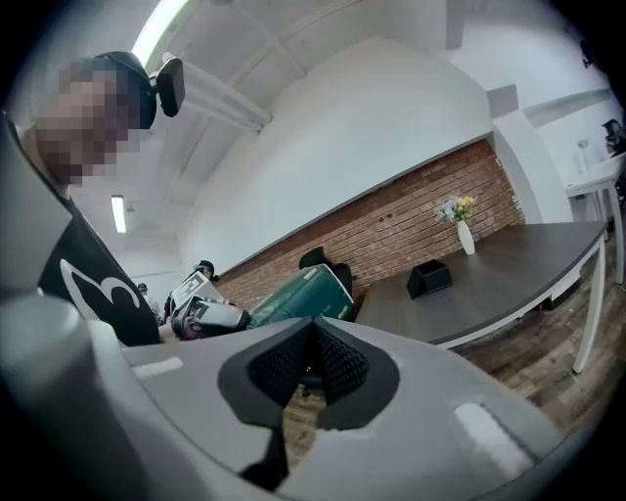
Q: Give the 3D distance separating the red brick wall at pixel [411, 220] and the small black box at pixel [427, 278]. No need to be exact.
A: approximately 0.6 m
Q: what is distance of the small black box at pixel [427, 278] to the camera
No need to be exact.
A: approximately 0.5 m
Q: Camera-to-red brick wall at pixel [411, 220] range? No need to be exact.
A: approximately 1.0 m
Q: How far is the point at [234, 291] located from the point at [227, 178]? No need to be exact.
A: approximately 1.7 m
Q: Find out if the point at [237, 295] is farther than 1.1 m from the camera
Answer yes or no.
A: yes
